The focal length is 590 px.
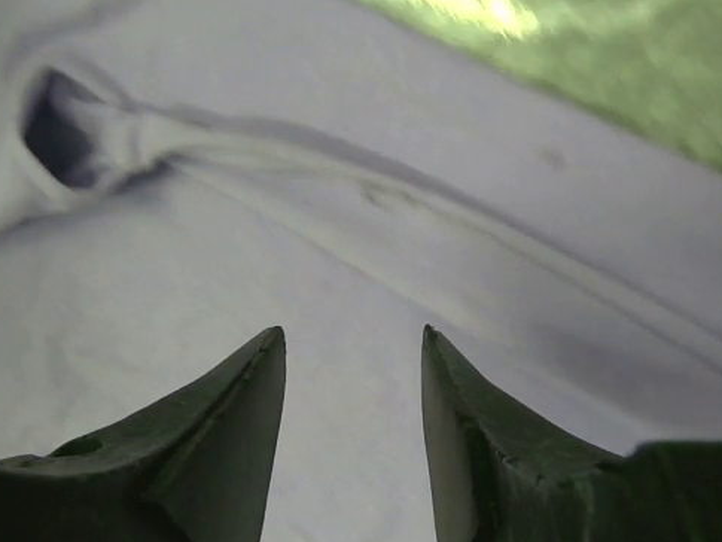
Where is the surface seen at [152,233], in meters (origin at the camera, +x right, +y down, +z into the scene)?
(-0.091, -0.017, 0.258)

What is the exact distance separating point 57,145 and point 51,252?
0.057m

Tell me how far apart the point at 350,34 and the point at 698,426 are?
176 mm

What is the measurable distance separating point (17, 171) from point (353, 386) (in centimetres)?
16.3

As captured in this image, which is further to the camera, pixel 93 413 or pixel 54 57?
pixel 93 413

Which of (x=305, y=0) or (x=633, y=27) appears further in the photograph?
(x=305, y=0)

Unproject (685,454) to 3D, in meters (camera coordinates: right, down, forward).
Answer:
(0.019, 0.011, 0.033)

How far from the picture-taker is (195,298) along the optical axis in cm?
25.7

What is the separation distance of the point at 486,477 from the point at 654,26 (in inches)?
6.16

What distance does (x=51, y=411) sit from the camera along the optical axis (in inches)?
12.42

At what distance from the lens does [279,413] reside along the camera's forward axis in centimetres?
14.2

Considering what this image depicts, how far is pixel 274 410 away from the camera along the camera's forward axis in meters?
0.133

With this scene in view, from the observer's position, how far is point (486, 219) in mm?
198

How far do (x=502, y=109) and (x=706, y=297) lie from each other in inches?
3.43

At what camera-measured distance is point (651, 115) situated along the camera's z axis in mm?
173

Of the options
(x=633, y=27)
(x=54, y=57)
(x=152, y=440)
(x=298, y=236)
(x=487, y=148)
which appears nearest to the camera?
(x=152, y=440)

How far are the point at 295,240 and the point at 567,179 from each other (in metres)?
0.104

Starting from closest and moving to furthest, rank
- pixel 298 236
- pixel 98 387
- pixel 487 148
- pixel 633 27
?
pixel 633 27
pixel 487 148
pixel 298 236
pixel 98 387

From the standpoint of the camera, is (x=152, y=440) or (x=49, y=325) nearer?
(x=152, y=440)

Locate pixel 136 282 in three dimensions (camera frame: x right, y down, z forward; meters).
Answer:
(-0.103, 0.005, 0.269)

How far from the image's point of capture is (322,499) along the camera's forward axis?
25.7 centimetres

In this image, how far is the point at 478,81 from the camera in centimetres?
19.0

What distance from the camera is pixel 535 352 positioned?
205 mm
